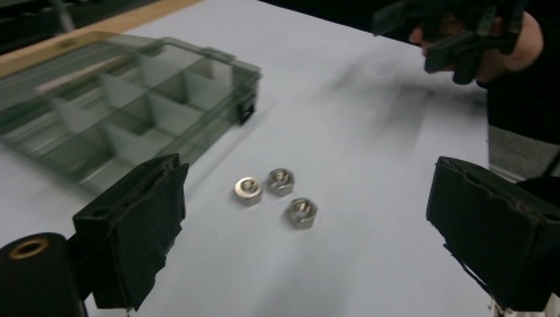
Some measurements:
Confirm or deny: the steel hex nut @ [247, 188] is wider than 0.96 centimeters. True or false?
True.
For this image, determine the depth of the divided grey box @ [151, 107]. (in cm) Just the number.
26.5
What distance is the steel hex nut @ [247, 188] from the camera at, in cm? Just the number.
24.3
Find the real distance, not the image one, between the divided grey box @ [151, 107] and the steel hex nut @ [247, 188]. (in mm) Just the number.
119
